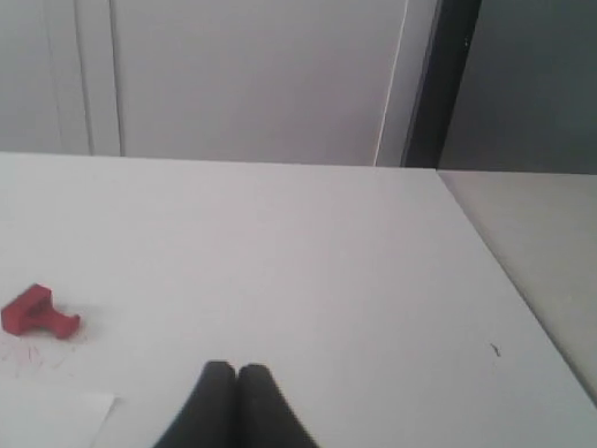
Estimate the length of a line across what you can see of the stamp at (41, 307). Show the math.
True span ≈ 3.7 cm
Edge pixels: (39, 330), (43, 285)
Span in the image = √((43 − 39)² + (330 − 285)²) = 45 px
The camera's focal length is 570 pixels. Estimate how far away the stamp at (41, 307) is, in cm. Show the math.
Distance from the camera = focal length × true span / span in the image = 570 × 3.7 / 45 = 46.9 cm
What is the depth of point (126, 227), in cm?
60.9
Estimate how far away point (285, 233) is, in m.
0.596
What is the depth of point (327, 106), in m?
0.800
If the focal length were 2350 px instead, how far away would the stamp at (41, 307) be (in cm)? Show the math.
Distance from the camera = focal length × true span / span in the image = 2350 × 3.7 / 45 = 193.2 cm
